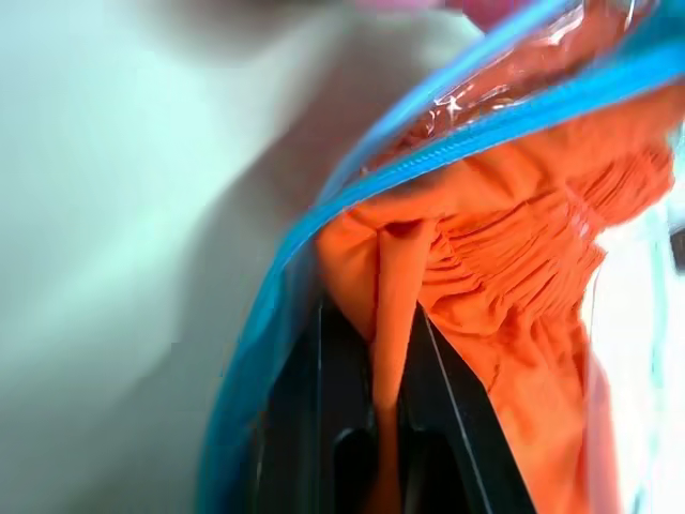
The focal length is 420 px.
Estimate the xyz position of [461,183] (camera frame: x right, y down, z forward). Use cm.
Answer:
(2.6, -1.5, 8.8)

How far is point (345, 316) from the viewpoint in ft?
0.233

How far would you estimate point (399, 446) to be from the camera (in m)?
0.061

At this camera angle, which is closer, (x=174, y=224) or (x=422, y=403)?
(x=422, y=403)

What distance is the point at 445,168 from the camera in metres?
0.084

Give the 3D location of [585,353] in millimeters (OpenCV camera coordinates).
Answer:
(100, 39, 168)

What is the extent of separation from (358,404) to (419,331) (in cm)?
1.7

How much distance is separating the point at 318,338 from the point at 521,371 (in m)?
0.090

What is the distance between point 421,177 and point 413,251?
0.050 feet

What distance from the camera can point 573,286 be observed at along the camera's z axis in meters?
0.151

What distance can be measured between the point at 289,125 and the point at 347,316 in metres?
0.071

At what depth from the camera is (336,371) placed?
2.50 inches

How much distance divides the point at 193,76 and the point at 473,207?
0.075 m

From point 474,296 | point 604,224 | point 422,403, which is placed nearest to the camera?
point 422,403

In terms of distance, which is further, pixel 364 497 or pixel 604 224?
pixel 604 224

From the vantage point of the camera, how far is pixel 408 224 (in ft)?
0.249

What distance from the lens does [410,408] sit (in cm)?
6.1

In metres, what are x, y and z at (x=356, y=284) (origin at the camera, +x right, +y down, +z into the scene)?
(0.004, 0.005, 0.071)

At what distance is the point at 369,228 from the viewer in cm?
7.4

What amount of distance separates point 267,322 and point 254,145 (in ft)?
0.173

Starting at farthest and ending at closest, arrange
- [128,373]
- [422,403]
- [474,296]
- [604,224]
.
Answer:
1. [604,224]
2. [474,296]
3. [128,373]
4. [422,403]

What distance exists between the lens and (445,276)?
11.4cm

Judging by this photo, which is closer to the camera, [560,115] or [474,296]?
[560,115]
